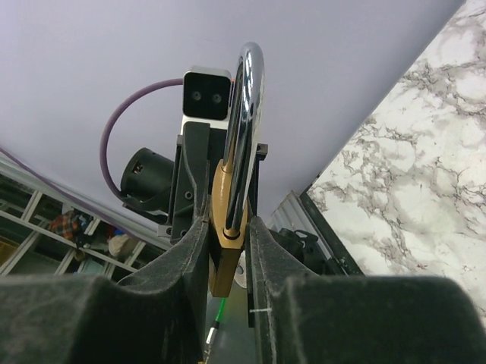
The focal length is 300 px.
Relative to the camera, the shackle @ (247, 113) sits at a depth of 9.7 cm.
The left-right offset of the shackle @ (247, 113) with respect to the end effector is 0.7 cm right.
